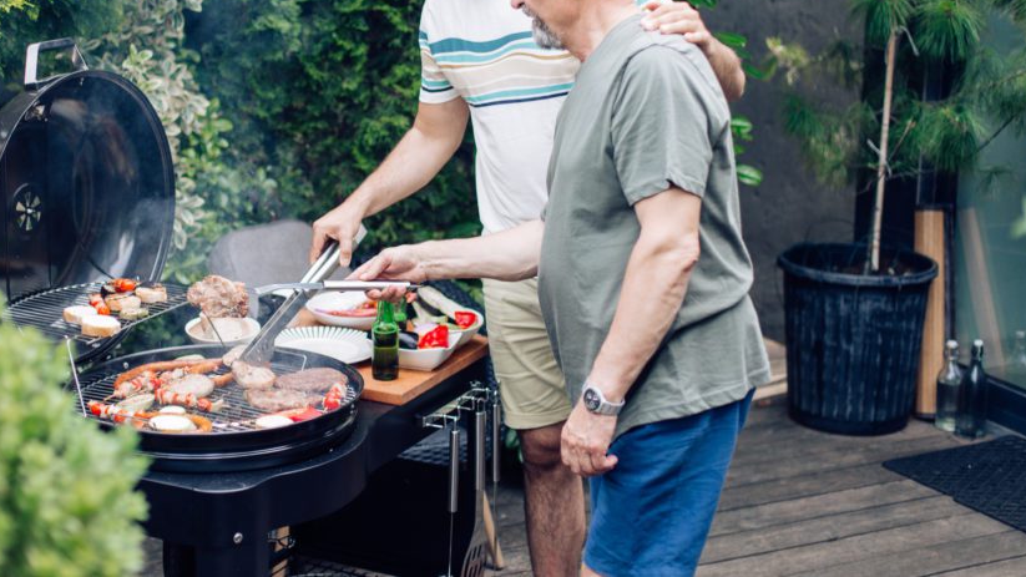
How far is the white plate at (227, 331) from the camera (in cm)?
271.9
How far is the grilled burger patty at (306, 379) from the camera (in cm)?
245.3
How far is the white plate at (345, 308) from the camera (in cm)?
301.6
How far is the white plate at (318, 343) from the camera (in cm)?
283.4
